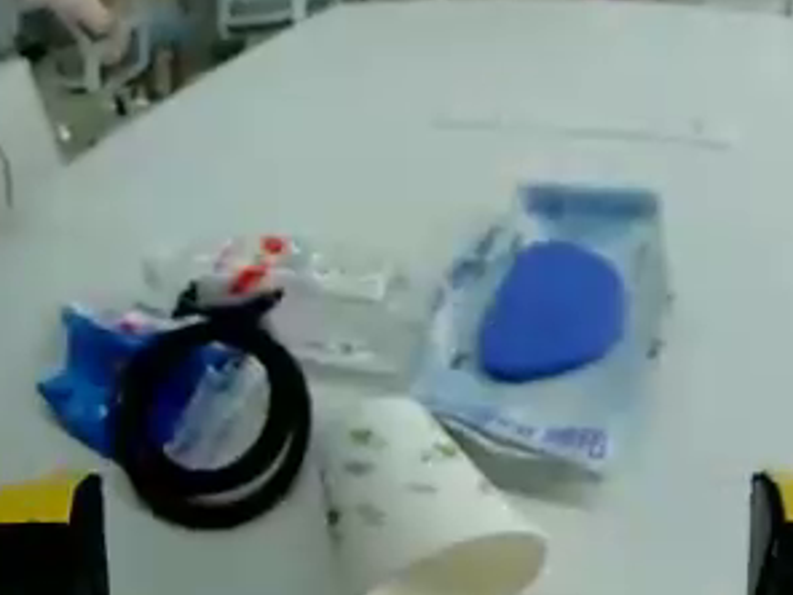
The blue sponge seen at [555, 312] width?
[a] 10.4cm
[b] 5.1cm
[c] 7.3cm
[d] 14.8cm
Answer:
c
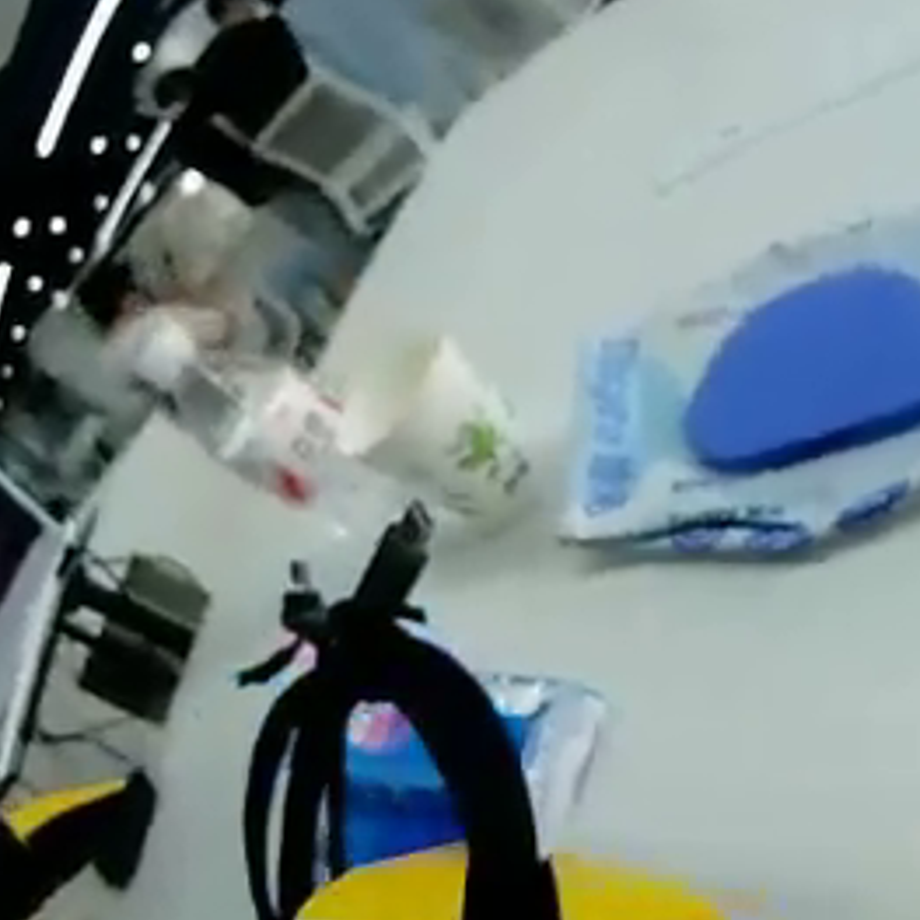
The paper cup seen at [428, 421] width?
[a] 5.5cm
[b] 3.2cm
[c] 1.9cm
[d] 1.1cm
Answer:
a
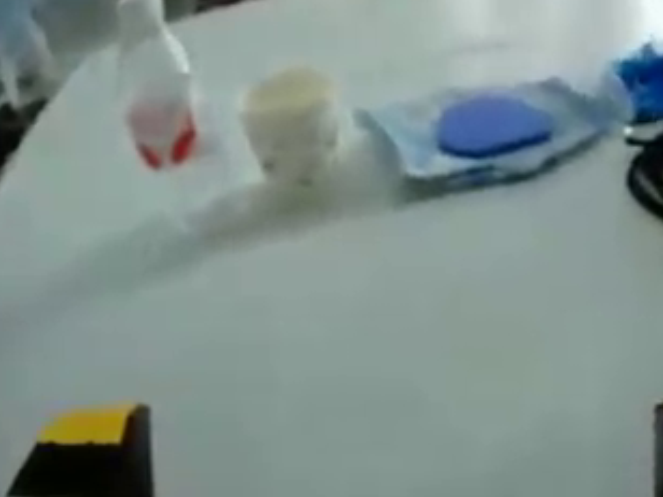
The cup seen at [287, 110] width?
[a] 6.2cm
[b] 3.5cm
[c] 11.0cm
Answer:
a
